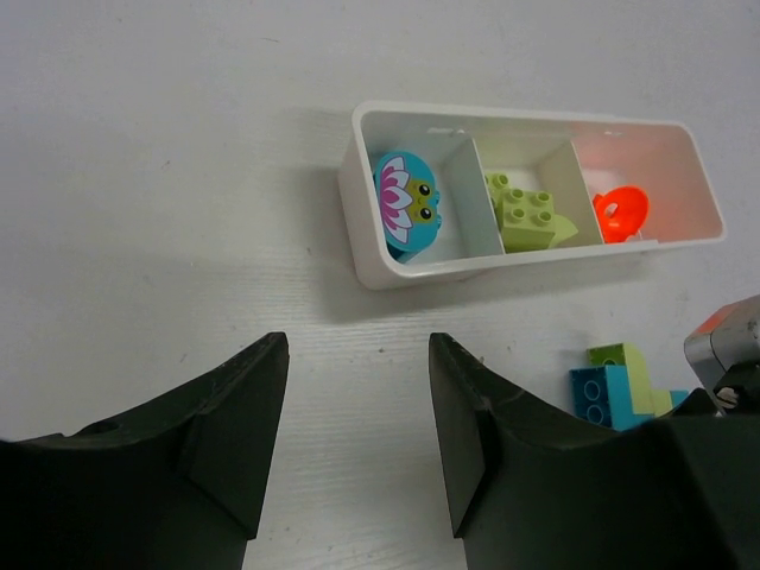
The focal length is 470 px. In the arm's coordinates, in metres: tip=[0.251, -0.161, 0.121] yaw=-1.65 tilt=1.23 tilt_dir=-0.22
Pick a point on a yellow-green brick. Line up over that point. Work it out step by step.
Yellow-green brick: pixel (629, 369)
Going straight down, the gripper lands at: (293, 384)
Offset right in the picture ≈ 0.218 m
Offset up in the picture ≈ 0.014 m
Picture right, in the arm's axes = (cos(yaw), sin(yaw)) = (cos(-1.65), sin(-1.65)) = (-0.079, -0.997)
Picture up, in the arm's axes = (-sin(yaw), cos(yaw)) = (0.997, -0.079)
Move = offset right · picture right + offset up · picture up = 0.218 · (-0.079, -0.997) + 0.014 · (0.997, -0.079) = (-0.003, -0.218) m
Target = tip + move = (0.251, -0.161) + (-0.003, -0.218) = (0.248, -0.379) m
Distance to move = √((-0.003)² + (-0.218)²) = 0.218 m
Lined up already (within 0.02 m)? 0.218 ≥ 0.02, so no
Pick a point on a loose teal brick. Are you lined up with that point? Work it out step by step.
Loose teal brick: pixel (599, 397)
Going straight down, the gripper lands at: (293, 384)
Offset right in the picture ≈ 0.198 m
Offset up in the picture ≈ -0.003 m
Picture right, in the arm's axes = (cos(yaw), sin(yaw)) = (cos(-1.65), sin(-1.65)) = (-0.079, -0.997)
Picture up, in the arm's axes = (-sin(yaw), cos(yaw)) = (0.997, -0.079)
Move = offset right · picture right + offset up · picture up = 0.198 · (-0.079, -0.997) + (-0.003) · (0.997, -0.079) = (-0.019, -0.197) m
Target = tip + move = (0.251, -0.161) + (-0.019, -0.197) = (0.232, -0.358) m
Distance to move = √((-0.019)² + (-0.197)²) = 0.198 m
Lined up (within 0.02 m)? 0.198 ≥ 0.02, so no
